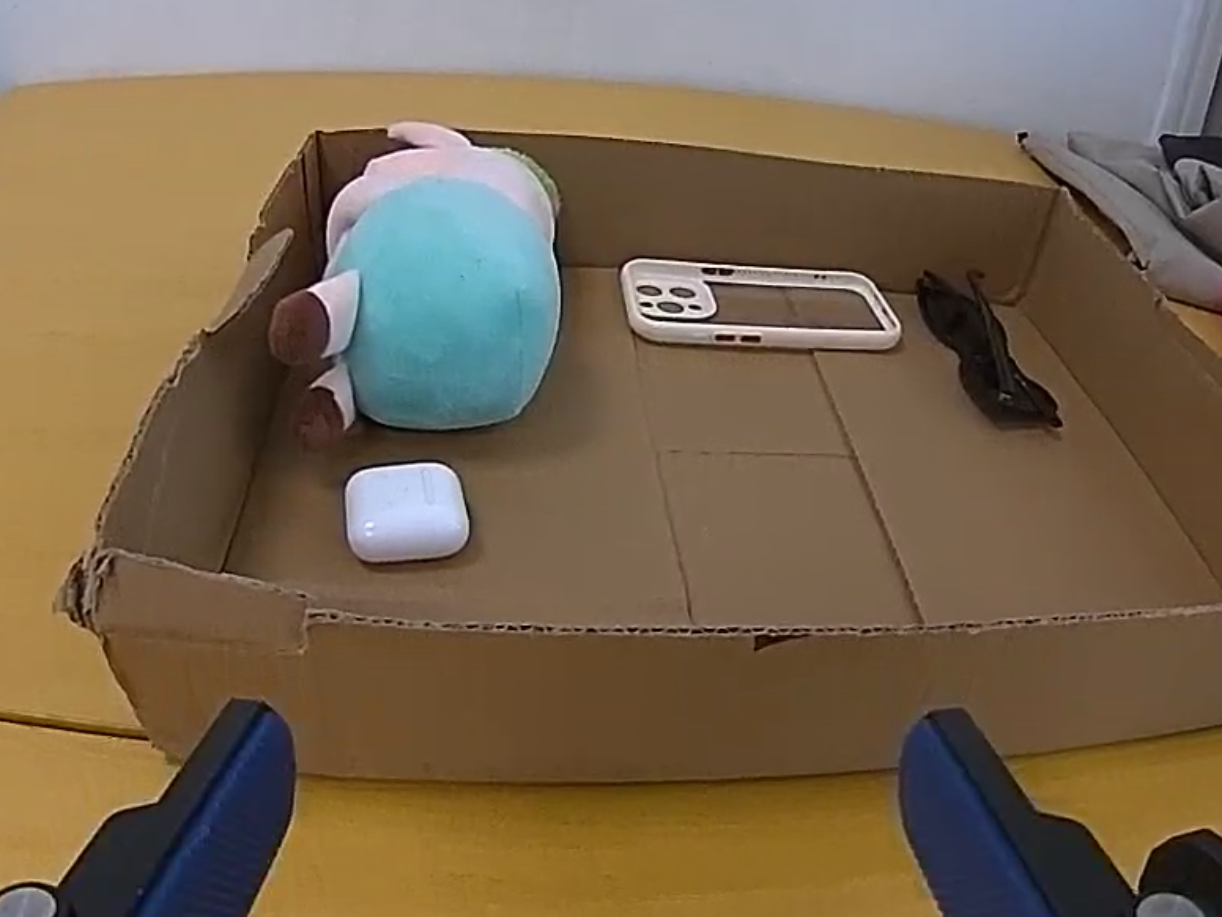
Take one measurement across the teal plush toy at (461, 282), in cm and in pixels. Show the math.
True span ≈ 9.4 cm
Endpoints: (312, 286), (558, 281)
Span in pixels = √((558 - 312)² + (286 - 281)²) = 246 px
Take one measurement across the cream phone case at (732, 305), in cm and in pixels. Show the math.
True span ≈ 15.0 cm
Endpoints: (624, 299), (894, 316)
Span in pixels = √((894 - 624)² + (316 - 299)²) = 271 px
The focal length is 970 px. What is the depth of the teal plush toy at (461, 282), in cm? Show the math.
Depth = focal length × true span / span in pixels = 970 × 9.4 / 246 = 37.1 cm
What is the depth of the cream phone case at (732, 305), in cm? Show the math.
Depth = focal length × true span / span in pixels = 970 × 15.0 / 271 = 53.7 cm
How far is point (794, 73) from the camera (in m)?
0.915
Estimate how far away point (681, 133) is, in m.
0.793
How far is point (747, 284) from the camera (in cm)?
53.2
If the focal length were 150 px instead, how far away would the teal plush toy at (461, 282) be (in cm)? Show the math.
Depth = focal length × true span / span in pixels = 150 × 9.4 / 246 = 5.7 cm
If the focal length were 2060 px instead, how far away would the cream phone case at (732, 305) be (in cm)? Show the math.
Depth = focal length × true span / span in pixels = 2060 × 15.0 / 271 = 114.0 cm
